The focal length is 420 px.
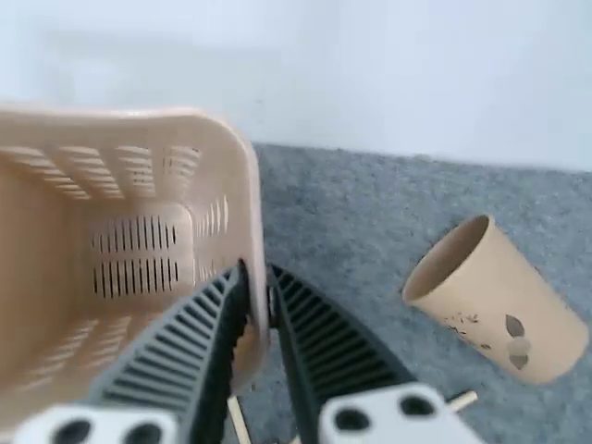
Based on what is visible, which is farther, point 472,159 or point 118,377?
point 472,159

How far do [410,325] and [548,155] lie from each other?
0.201m

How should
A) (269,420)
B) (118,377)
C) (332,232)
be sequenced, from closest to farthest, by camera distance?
(118,377) → (269,420) → (332,232)

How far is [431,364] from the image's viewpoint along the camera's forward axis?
0.254 metres

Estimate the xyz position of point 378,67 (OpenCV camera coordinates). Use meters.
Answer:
(0.058, -0.106, 0.289)

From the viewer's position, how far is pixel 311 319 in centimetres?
10.4

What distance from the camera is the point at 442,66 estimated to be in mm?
294

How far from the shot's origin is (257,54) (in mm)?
275

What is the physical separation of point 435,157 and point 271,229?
149 millimetres

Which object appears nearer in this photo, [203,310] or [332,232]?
[203,310]

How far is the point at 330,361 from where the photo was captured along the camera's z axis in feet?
0.298

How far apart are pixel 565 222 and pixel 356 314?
0.192m

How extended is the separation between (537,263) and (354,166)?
14.9cm

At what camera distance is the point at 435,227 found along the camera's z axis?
30.1 centimetres

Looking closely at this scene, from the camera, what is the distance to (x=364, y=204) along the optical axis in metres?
0.298

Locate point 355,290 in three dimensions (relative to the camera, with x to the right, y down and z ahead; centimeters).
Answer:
(3.9, 4.5, 26.6)

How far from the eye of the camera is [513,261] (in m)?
0.230

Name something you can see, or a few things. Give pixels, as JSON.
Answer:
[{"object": "basket", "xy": [111, 185]}]
